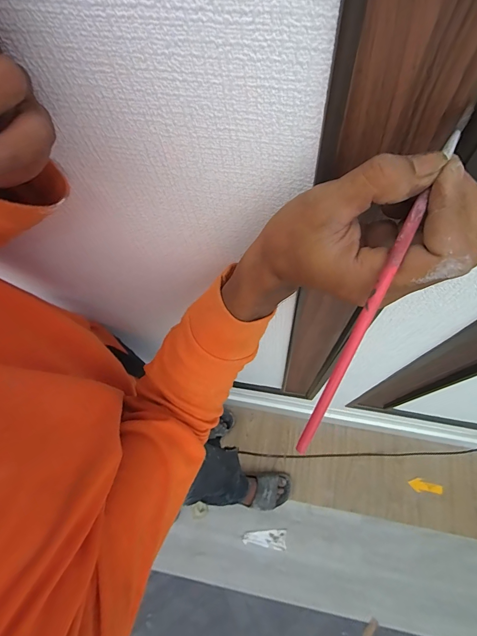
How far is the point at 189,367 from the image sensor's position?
0.326m

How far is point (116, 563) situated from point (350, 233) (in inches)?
10.39

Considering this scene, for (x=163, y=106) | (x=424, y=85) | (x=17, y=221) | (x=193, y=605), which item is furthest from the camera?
(x=193, y=605)

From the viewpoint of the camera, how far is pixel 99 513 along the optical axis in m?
0.244

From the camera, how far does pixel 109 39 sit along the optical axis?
0.161m

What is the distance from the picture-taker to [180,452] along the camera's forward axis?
13.23 inches

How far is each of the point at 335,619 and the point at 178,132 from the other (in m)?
1.518

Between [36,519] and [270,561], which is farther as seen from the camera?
[270,561]

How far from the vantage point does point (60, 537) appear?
21.6 cm

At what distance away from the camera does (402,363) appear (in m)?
0.549

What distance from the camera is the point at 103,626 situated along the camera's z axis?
215 millimetres

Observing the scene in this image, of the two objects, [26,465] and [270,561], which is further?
[270,561]

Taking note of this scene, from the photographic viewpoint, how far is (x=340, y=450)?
1.336 meters

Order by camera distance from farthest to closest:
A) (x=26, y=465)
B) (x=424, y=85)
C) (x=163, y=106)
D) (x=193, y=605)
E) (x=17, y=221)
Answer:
(x=193, y=605) > (x=17, y=221) > (x=26, y=465) > (x=163, y=106) > (x=424, y=85)

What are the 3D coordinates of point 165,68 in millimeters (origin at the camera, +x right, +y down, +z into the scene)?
(-38, -132, 168)

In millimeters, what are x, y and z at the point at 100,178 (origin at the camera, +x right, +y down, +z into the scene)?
(-108, -112, 263)

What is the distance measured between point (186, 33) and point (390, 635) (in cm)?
160.8

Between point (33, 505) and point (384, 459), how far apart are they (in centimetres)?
133.9

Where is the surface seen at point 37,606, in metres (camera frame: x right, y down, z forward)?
(-0.105, 0.151, 0.194)

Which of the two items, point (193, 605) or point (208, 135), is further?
point (193, 605)

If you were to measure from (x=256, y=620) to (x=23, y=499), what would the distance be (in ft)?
4.424

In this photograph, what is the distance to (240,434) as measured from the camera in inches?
54.25

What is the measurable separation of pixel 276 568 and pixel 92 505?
1.245m
